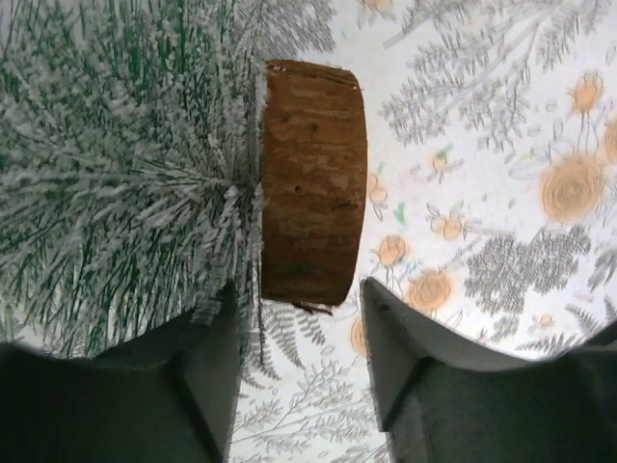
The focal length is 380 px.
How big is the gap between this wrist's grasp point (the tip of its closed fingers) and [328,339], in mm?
105

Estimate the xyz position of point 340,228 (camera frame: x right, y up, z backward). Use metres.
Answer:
(0.010, 0.002, -0.117)

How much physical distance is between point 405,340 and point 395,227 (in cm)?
14.5

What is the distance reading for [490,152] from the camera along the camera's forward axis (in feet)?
0.702

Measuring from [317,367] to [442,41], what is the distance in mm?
206

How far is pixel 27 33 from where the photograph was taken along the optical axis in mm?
167

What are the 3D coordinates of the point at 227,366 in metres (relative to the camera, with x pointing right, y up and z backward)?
(-0.023, -0.037, -0.105)

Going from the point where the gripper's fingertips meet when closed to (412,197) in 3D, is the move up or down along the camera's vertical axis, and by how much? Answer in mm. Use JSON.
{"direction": "up", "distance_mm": 41}

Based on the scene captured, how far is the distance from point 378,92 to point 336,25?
38mm

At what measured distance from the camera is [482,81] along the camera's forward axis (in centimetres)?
20.1

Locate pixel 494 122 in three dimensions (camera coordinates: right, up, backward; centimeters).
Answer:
(10.3, 6.3, -20.8)

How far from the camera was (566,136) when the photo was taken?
0.215m

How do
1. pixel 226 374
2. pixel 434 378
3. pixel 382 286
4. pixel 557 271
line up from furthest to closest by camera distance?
1. pixel 557 271
2. pixel 382 286
3. pixel 226 374
4. pixel 434 378

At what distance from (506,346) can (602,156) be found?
135mm

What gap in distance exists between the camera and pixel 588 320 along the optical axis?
0.260 metres

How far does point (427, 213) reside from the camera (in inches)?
8.73

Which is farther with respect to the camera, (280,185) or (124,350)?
(280,185)

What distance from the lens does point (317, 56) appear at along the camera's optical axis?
188 millimetres

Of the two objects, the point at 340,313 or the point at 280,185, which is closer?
the point at 280,185

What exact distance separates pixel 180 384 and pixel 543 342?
27.4 cm

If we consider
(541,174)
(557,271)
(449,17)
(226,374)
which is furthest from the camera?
(557,271)

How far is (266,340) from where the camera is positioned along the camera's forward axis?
23.8cm

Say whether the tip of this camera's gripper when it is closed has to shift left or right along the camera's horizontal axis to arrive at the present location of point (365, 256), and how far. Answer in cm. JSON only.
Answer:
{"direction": "right", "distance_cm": 3.6}

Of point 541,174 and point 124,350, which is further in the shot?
point 541,174

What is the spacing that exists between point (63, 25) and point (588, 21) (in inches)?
10.20

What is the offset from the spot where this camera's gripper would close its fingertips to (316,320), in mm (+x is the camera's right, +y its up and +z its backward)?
(6, -35, -88)

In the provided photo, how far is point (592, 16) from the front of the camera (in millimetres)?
196
